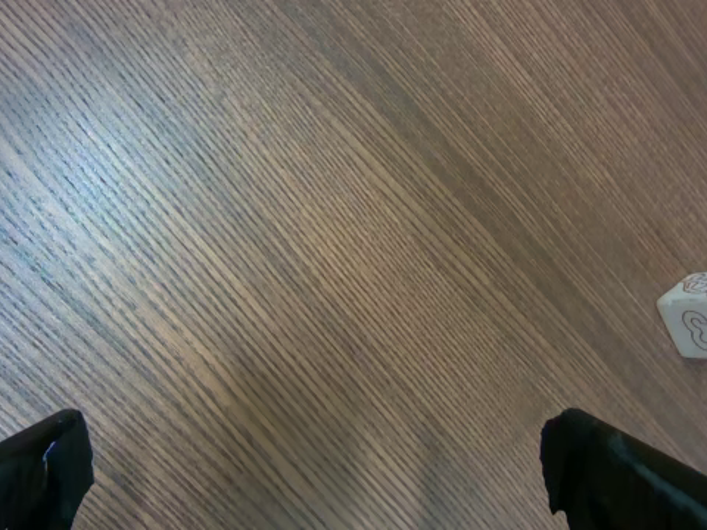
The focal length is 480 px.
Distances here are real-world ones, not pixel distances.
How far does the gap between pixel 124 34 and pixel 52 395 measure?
122mm

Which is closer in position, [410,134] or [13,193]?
[13,193]

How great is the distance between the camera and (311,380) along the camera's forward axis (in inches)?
6.60

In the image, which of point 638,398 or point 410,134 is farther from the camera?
point 638,398

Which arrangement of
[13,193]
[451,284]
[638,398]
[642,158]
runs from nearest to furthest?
[13,193] → [451,284] → [638,398] → [642,158]

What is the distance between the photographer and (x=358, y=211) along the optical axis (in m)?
0.18

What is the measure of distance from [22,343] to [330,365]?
0.10 meters

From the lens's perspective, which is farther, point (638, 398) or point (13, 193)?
point (638, 398)

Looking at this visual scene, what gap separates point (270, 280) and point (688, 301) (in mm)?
181

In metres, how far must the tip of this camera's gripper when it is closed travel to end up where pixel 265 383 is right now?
0.07

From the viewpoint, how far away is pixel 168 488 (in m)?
0.15

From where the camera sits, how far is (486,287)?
199mm

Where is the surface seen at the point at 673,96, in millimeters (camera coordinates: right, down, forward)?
(167, -88, 257)

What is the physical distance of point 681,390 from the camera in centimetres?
23.1

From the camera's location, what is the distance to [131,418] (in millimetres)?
145

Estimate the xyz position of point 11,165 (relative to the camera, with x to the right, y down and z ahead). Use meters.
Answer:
(-0.107, -0.031, 0.142)

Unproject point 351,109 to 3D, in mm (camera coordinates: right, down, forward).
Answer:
(-1, -61, 189)

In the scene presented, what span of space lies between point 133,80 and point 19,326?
3.48 inches

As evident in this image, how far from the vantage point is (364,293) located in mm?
180

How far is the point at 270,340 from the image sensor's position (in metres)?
0.16

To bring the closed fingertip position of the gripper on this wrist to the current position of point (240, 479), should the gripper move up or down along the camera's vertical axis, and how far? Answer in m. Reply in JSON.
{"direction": "down", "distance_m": 0.036}

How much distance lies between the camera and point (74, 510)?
8.6 centimetres

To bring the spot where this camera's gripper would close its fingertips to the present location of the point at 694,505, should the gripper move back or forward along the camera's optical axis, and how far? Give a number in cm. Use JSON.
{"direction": "back", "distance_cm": 3.2}

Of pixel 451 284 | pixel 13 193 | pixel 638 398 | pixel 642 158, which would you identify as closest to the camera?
pixel 13 193

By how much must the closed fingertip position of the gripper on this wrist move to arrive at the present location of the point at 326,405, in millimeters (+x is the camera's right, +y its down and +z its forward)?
(-3, 16, 73)

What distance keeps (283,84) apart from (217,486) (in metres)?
0.14
